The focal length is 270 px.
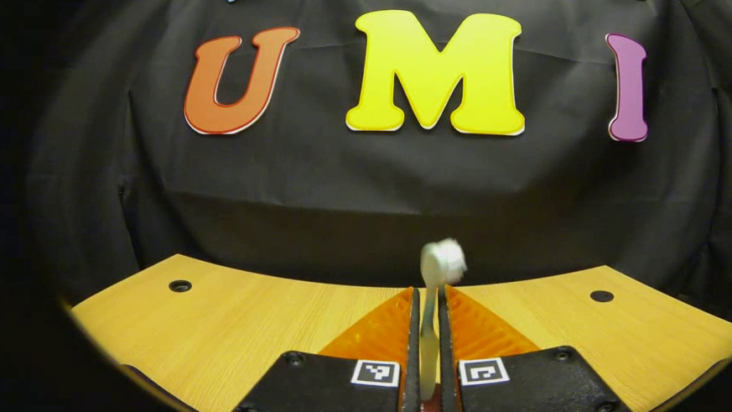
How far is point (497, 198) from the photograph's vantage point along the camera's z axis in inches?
17.33

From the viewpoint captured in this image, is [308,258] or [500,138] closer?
[500,138]

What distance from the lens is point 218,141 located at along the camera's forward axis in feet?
1.634

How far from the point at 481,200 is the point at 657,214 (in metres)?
0.532

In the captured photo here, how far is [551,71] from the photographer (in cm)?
38.5

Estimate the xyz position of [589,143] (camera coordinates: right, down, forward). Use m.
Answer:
(0.444, -0.135, 0.388)

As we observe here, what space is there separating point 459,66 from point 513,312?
0.523 meters

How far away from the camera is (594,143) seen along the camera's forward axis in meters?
0.385

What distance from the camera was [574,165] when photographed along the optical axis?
404mm

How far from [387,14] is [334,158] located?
363mm

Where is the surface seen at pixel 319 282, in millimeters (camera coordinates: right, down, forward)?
(-101, 179, 536)

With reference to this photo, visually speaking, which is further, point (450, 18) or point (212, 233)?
point (212, 233)

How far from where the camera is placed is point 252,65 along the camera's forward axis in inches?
18.90

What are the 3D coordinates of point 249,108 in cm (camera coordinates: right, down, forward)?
(-25.3, -21.3, 48.6)

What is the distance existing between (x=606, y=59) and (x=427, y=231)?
1.982 ft

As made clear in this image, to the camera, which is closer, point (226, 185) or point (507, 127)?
point (507, 127)

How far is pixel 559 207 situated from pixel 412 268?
32.4cm

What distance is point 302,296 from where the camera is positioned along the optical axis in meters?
0.474

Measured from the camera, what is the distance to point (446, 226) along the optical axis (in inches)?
18.37

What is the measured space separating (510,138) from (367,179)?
0.276 metres

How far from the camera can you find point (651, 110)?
319mm
